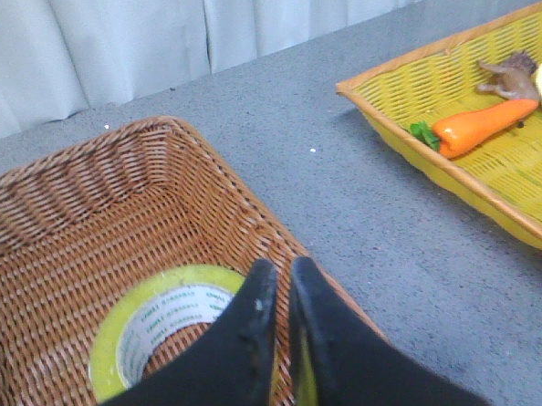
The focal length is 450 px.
Q: How much distance separates the camera from point x=107, y=328? Report lengths in centimeters. Tell me briefly.
A: Measured from the camera, point x=107, y=328 is 28.4 centimetres away.
Q: Of point x=333, y=6 and point x=195, y=110, which one is farther from the camera? Use a full sentence.
A: In terms of distance to the camera, between point x=195, y=110 and point x=333, y=6 the larger belongs to point x=333, y=6.
Q: Tell me the distance from the viewpoint to point x=144, y=87. Report lengths in centimeters. Tell me briefly.
A: The range from the camera to point x=144, y=87 is 56.2 centimetres.
